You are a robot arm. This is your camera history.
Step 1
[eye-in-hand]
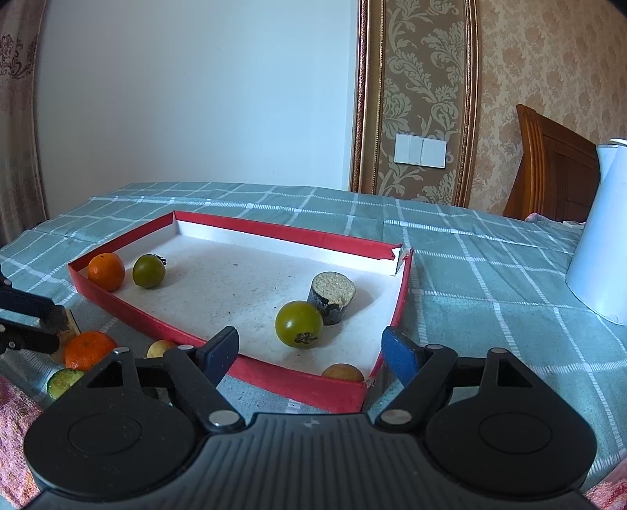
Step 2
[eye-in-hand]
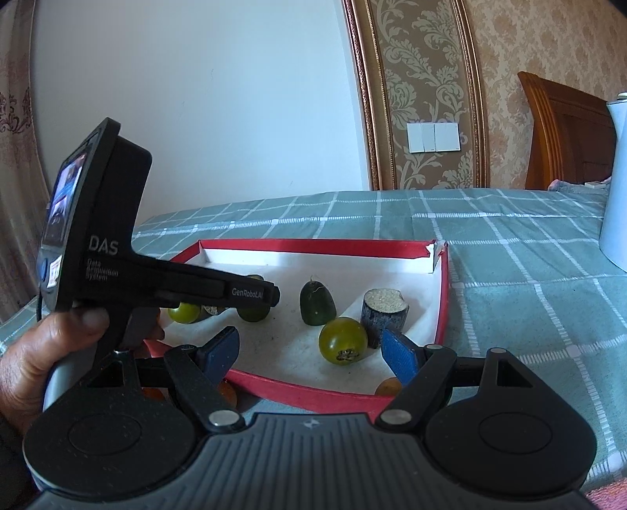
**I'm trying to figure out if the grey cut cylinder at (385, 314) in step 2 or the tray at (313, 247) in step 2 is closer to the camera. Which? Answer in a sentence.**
Comparing the grey cut cylinder at (385, 314) in step 2 and the tray at (313, 247) in step 2, the smaller distance from the camera belongs to the grey cut cylinder.

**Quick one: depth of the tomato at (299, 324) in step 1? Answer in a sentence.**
Looking through the camera, the tomato at (299, 324) in step 1 is about 19.6cm away.

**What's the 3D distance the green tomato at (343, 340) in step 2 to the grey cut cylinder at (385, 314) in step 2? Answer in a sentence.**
The distance from the green tomato at (343, 340) in step 2 to the grey cut cylinder at (385, 314) in step 2 is 3.5cm.

